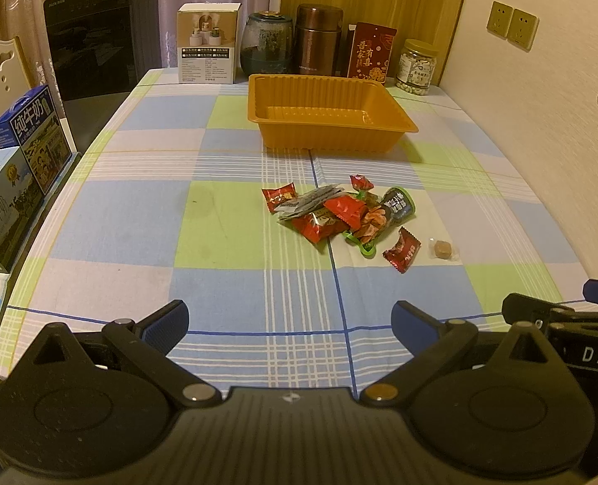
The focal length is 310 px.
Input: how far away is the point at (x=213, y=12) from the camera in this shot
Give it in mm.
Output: ~502 mm
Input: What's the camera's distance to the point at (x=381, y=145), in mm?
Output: ~488 mm
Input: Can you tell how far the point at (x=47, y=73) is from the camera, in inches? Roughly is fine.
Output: ~25 in
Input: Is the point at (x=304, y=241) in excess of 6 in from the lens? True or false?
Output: true
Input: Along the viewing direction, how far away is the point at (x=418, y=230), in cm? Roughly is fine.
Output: ~40 cm
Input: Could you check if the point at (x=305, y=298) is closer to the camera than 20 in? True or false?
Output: true
